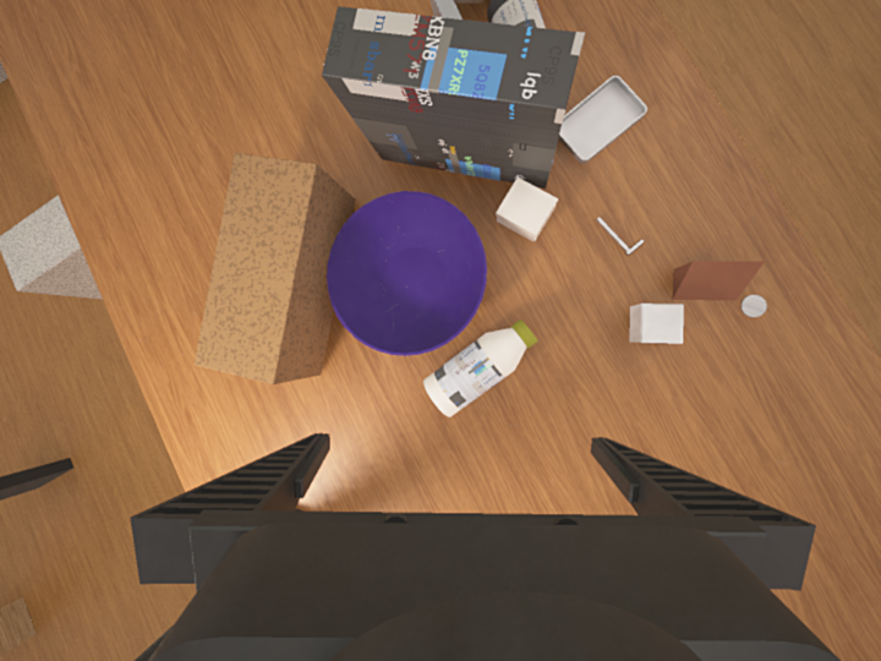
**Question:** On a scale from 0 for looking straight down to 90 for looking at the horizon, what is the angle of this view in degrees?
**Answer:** 10 deg

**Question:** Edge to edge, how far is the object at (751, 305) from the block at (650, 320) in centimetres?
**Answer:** 6.9 cm

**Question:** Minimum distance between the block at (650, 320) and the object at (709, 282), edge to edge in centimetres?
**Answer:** 0.9 cm

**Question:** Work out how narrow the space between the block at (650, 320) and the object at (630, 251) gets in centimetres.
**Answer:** 5.5 cm

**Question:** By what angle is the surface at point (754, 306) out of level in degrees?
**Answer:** 0 deg

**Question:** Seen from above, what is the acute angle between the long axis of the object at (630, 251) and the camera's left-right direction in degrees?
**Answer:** 50 deg

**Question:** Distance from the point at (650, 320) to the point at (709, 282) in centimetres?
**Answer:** 7.3 cm

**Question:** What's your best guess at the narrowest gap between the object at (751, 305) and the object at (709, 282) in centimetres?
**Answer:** 0.5 cm

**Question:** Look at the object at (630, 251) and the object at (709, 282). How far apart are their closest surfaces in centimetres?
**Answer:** 4.1 cm

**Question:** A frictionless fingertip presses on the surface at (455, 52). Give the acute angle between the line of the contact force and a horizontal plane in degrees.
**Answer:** 90 deg

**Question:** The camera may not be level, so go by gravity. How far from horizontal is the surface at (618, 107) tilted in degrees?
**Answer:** 0 deg

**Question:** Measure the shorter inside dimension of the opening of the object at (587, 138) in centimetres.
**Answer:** 5.2 cm

